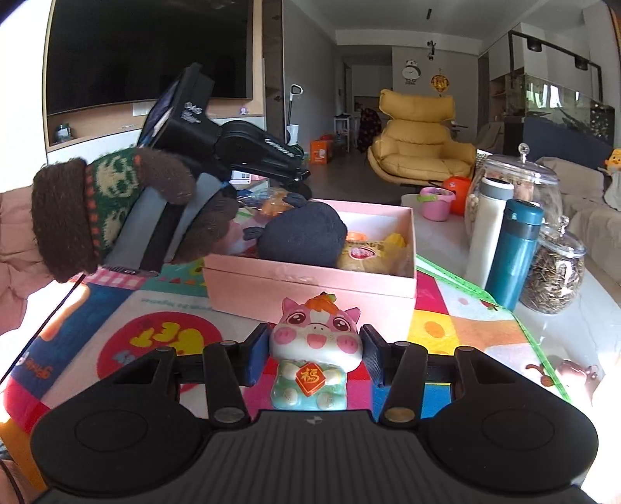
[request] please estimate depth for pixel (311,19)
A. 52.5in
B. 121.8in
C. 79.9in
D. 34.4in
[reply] B. 121.8in
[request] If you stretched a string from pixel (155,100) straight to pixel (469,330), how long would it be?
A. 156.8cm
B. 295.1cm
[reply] A. 156.8cm
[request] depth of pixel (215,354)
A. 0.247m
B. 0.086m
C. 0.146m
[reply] B. 0.086m
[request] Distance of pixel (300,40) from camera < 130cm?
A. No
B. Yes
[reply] A. No
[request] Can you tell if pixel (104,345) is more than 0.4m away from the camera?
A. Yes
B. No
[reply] B. No
